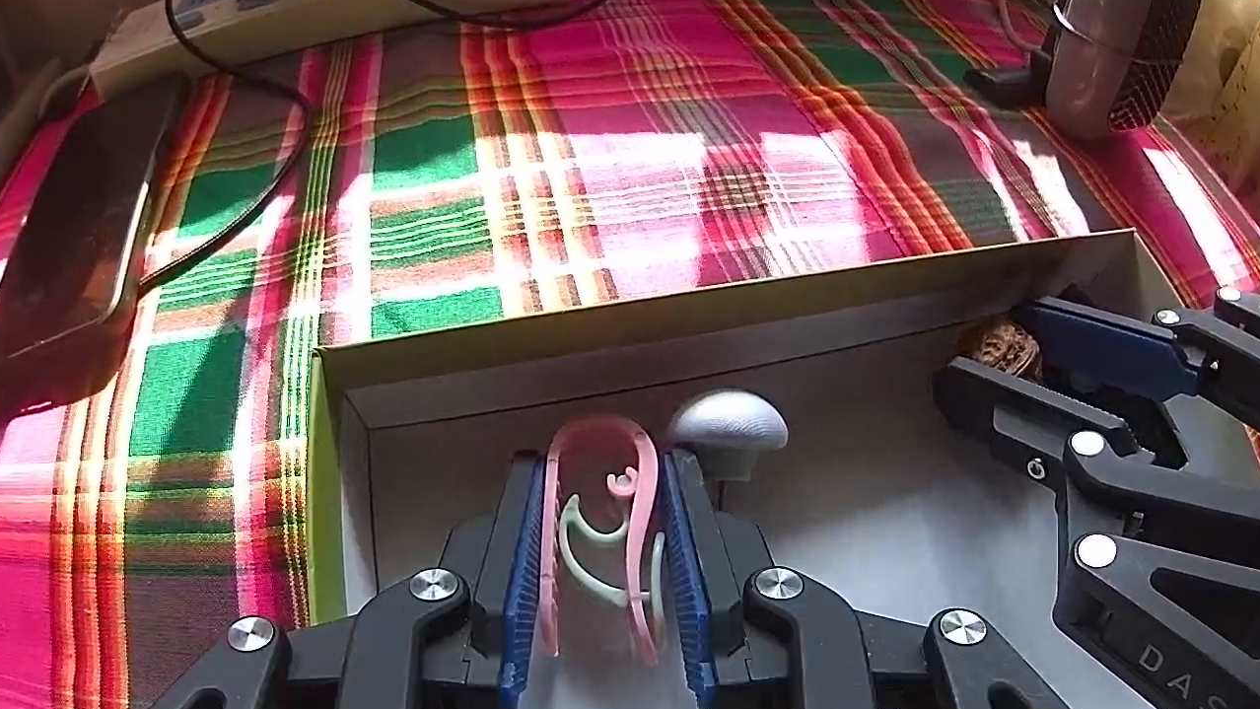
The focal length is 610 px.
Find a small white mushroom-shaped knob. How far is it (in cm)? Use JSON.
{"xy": [730, 428], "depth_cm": 11.8}
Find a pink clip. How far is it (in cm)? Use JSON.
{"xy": [637, 486], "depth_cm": 11.2}
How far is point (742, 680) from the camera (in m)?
0.06
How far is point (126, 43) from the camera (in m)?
0.22
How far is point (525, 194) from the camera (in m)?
0.18
